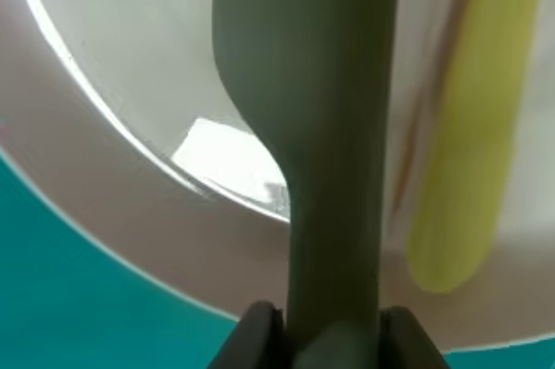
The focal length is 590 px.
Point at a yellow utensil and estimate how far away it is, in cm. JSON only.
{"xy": [470, 143], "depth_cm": 12.7}
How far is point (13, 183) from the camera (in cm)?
15.6
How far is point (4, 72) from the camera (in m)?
0.125
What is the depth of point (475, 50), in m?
0.120
